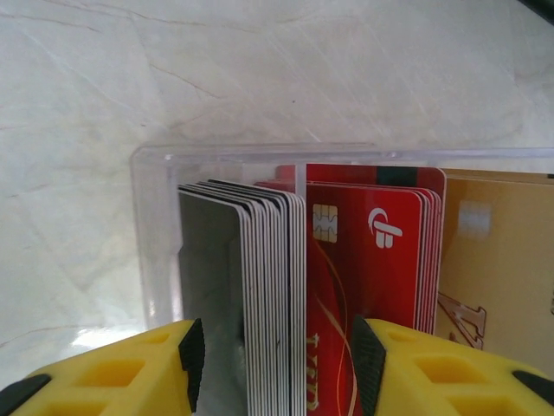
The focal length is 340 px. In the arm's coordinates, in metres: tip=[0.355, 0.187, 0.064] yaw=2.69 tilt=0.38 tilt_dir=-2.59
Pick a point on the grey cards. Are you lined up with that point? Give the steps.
Grey cards: pixel (260, 287)
Spot straight below the gripper: (278, 337)
Error right in the picture ≈ -0.006 m
Error up in the picture ≈ 0.016 m
Picture right, in the arm's axes = (cos(yaw), sin(yaw)) = (cos(2.69), sin(2.69)) = (-0.900, 0.436)
Picture up, in the arm's axes = (-sin(yaw), cos(yaw)) = (-0.436, -0.900)
Move = error right × picture right + error up × picture up = -0.006 × (-0.900, 0.436) + 0.016 × (-0.436, -0.900) = (-0.002, -0.017) m
Goal = tip + move = (0.355, 0.187) + (-0.002, -0.017) = (0.353, 0.170) m
Length of the move = √((-0.002)² + (-0.017)²) = 0.017 m
Lined up (within 0.02 m)? 0.017 < 0.02, so yes
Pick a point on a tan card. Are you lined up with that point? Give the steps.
Tan card: pixel (493, 261)
Spot straight below the gripper: (278, 337)
Error right in the picture ≈ 0.055 m
Error up in the picture ≈ 0.021 m
Picture right, in the arm's axes = (cos(yaw), sin(yaw)) = (cos(2.69), sin(2.69)) = (-0.900, 0.436)
Picture up, in the arm's axes = (-sin(yaw), cos(yaw)) = (-0.436, -0.900)
Move = error right × picture right + error up × picture up = 0.055 × (-0.900, 0.436) + 0.021 × (-0.436, -0.900) = (-0.059, 0.005) m
Goal = tip + move = (0.355, 0.187) + (-0.059, 0.005) = (0.296, 0.192) m
Length of the move = √((-0.059)² + 0.005²) = 0.059 m
Lined up (within 0.02 m)? 0.059 ≥ 0.02, so no
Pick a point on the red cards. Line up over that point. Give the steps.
Red cards: pixel (363, 261)
Spot straight below the gripper: (278, 337)
Error right in the picture ≈ 0.024 m
Error up in the picture ≈ 0.020 m
Picture right, in the arm's axes = (cos(yaw), sin(yaw)) = (cos(2.69), sin(2.69)) = (-0.900, 0.436)
Picture up, in the arm's axes = (-sin(yaw), cos(yaw)) = (-0.436, -0.900)
Move = error right × picture right + error up × picture up = 0.024 × (-0.900, 0.436) + 0.020 × (-0.436, -0.900) = (-0.030, -0.008) m
Goal = tip + move = (0.355, 0.187) + (-0.030, -0.008) = (0.325, 0.179) m
Length of the move = √((-0.030)² + (-0.008)²) = 0.031 m
Lined up before the move (within 0.02 m)? 0.031 ≥ 0.02, so no
